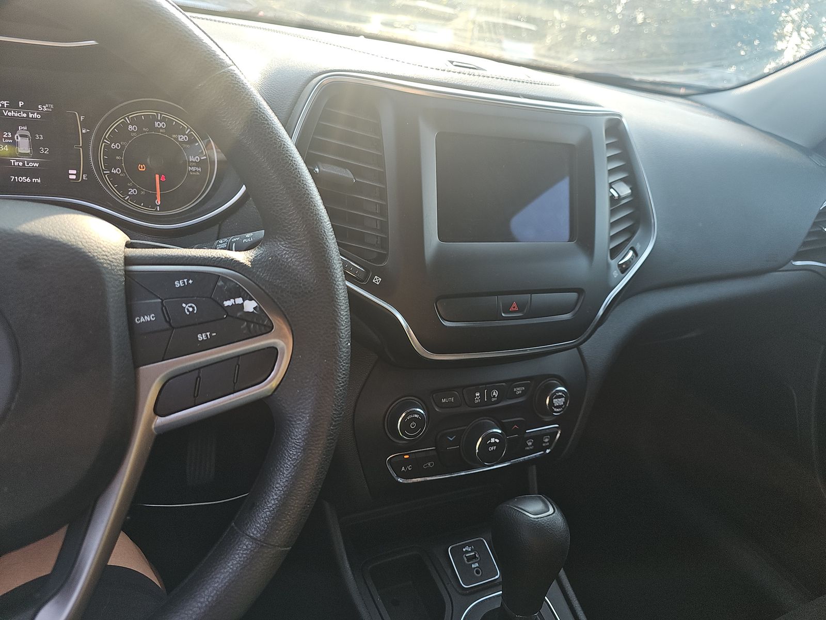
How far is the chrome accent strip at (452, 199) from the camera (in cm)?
52.5
